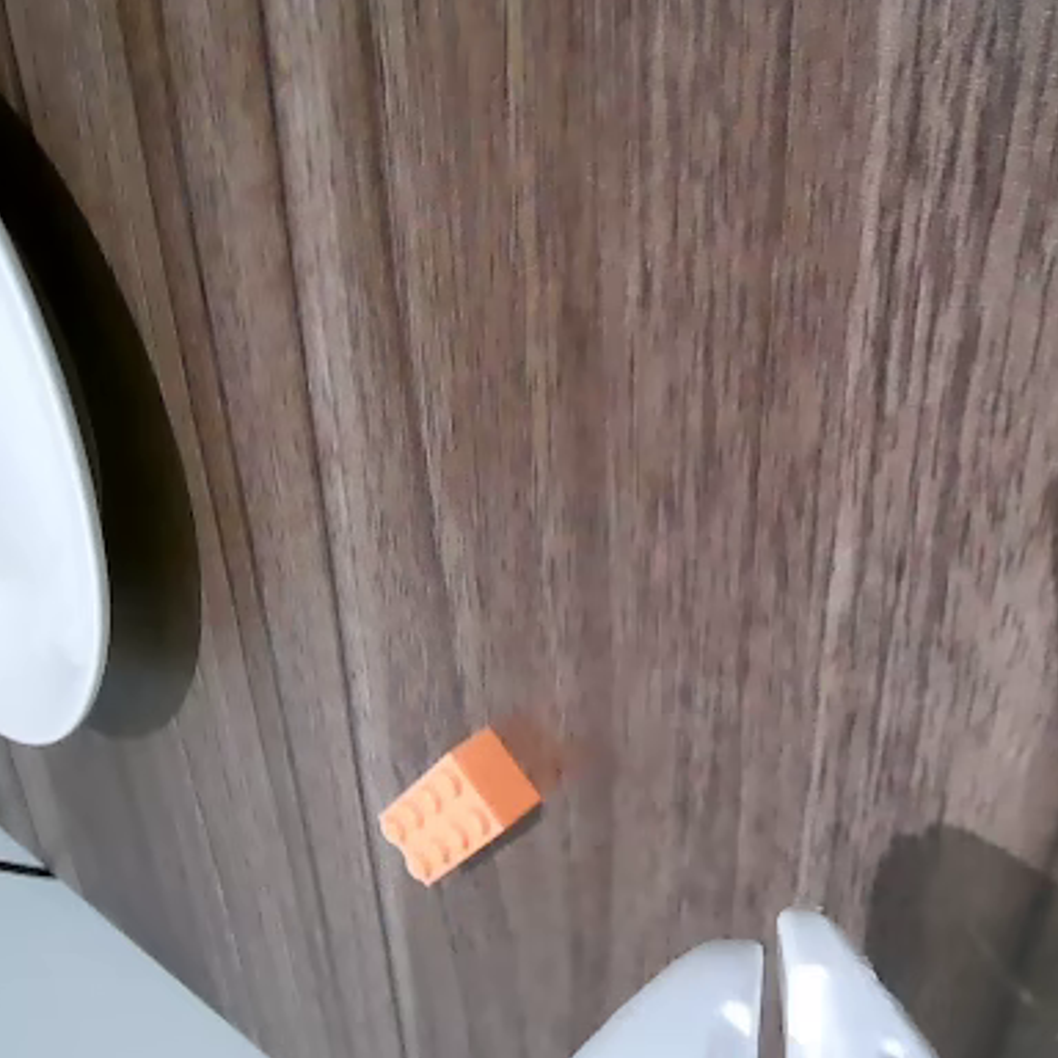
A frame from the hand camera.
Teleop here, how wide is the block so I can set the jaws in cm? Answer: Approximately 1.7 cm
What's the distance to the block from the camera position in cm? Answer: Approximately 17.1 cm
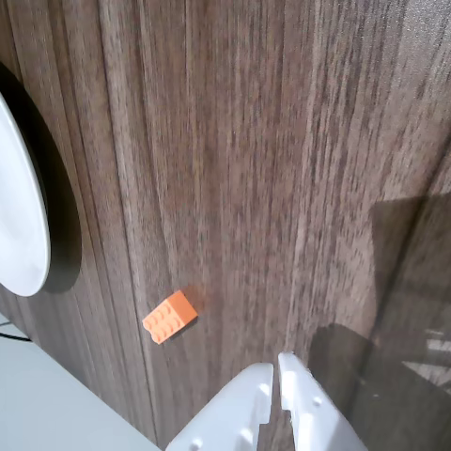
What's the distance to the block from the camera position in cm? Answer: Approximately 17.1 cm
